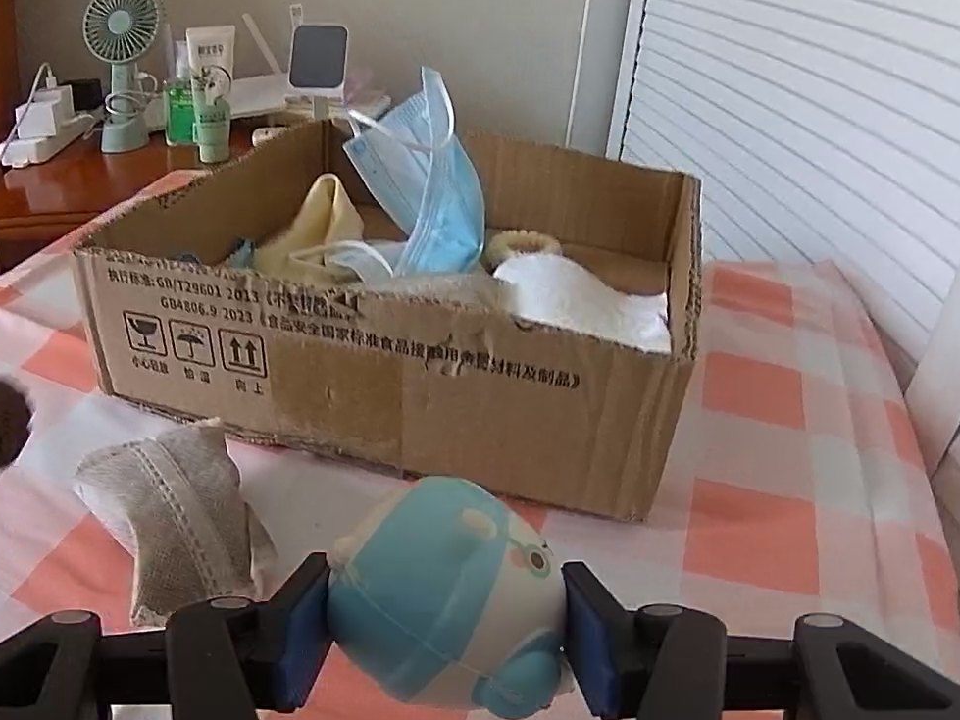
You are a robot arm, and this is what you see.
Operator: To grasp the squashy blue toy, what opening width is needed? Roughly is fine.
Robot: 4 centimetres
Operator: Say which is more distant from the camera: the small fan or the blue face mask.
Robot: the small fan
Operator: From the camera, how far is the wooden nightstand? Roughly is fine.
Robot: 66 centimetres
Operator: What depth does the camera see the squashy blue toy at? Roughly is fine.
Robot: 11 centimetres
